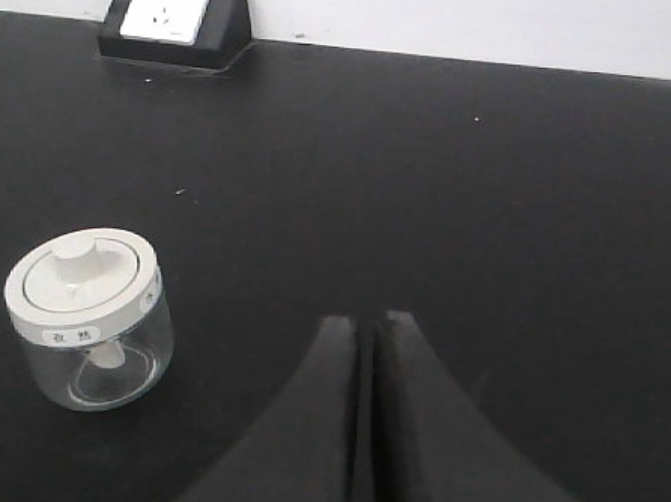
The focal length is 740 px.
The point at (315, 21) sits 33.2 in from the camera.
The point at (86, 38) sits 34.8 in from the camera.
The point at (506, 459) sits 3.2 in from the camera.
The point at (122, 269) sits 16.8 in from the camera.
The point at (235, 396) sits 18.2 in from the camera.
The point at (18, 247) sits 22.8 in from the camera.
